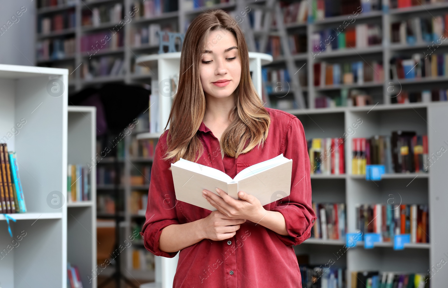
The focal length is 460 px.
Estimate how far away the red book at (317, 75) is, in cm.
606.6
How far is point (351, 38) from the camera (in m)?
5.90
